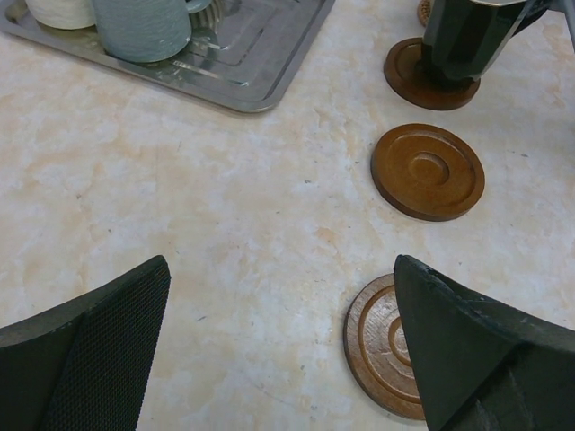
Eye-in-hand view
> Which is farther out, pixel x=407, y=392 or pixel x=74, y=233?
pixel x=74, y=233
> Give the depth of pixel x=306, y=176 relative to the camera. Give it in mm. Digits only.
371
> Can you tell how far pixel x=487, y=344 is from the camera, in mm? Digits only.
84
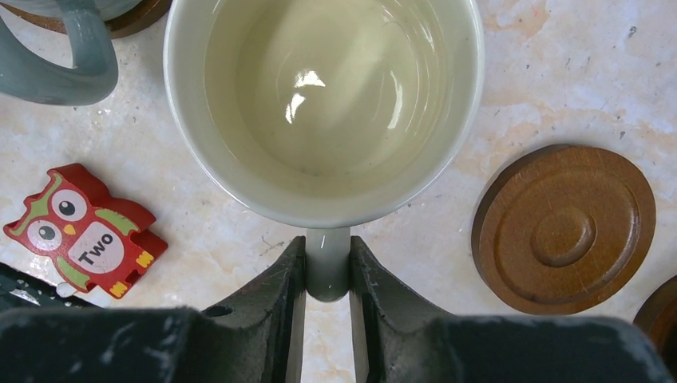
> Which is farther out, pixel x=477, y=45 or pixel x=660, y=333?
pixel x=660, y=333
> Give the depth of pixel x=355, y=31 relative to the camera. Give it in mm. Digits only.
131
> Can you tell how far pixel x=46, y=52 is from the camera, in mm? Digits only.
176
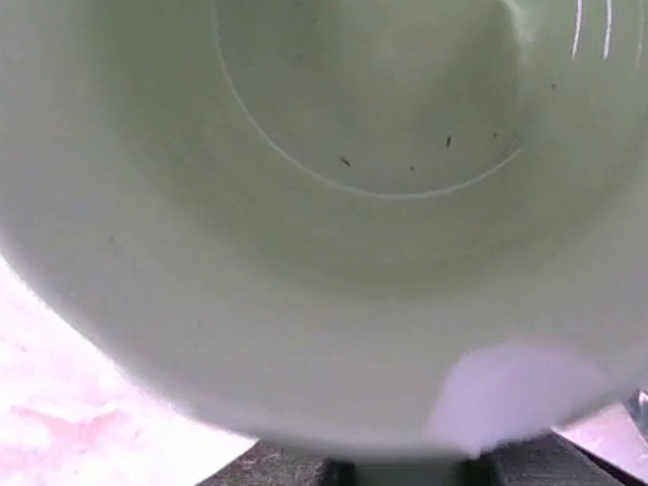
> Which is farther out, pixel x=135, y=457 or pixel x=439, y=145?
pixel x=135, y=457
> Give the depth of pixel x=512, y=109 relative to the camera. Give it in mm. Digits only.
141
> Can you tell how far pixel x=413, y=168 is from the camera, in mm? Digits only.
146
